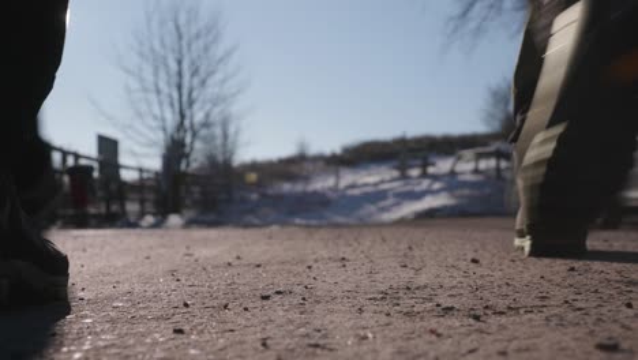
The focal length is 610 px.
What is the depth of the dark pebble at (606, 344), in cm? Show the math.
Edges: (594, 346), (620, 346)
Actual size ≈ 4.2 cm
Size in the image = 620 − 594 = 26 px
Depth = focal length × actual size ÷ size in the image = 610 × 4.2 ÷ 26 = 98.5 cm
